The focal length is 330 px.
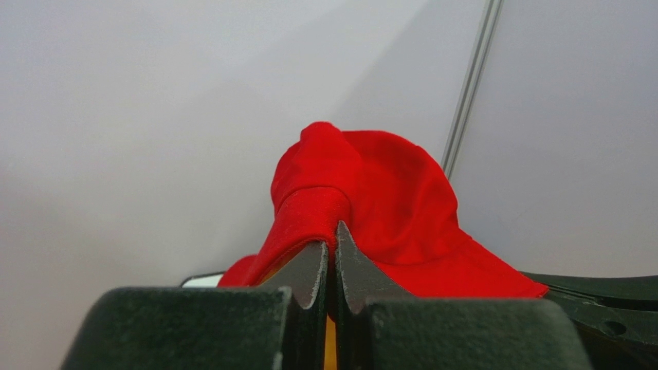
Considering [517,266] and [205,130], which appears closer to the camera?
[205,130]

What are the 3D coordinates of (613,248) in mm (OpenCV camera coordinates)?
(587, 127, 693)

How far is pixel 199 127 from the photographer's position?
1.569 ft

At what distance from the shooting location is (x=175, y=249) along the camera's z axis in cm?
52.9

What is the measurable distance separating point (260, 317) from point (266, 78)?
20.88 inches

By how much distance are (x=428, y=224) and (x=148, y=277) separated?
480mm

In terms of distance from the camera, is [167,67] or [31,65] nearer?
[31,65]

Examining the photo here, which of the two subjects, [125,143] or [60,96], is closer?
[60,96]

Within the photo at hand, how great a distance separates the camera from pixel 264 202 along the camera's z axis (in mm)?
611

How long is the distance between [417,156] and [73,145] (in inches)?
15.73

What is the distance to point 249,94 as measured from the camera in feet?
1.673

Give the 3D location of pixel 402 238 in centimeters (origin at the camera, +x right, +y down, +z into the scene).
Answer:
(4.1, 3.0, 19.9)

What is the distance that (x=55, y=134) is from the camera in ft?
1.222

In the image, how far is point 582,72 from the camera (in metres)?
0.689

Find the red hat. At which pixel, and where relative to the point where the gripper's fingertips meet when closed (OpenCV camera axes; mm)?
(386, 200), offset (33, -11, 57)

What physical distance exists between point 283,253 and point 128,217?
1.433 ft

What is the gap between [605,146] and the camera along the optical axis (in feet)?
2.225

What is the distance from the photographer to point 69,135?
0.381 metres
